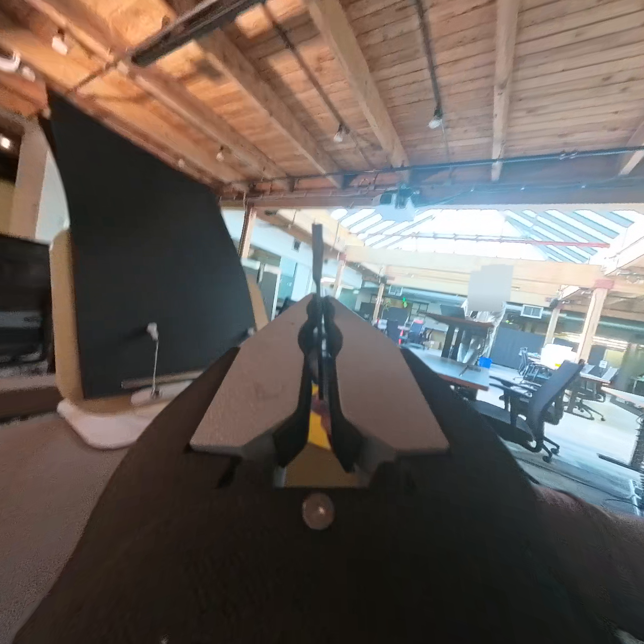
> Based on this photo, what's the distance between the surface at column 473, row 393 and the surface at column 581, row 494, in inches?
51 inches
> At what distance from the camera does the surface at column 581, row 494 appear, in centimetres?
206 centimetres
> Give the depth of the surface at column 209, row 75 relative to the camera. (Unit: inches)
130 inches
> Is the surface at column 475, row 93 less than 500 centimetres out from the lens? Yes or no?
yes
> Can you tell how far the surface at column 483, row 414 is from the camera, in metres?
1.92 metres
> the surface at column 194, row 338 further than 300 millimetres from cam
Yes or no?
yes
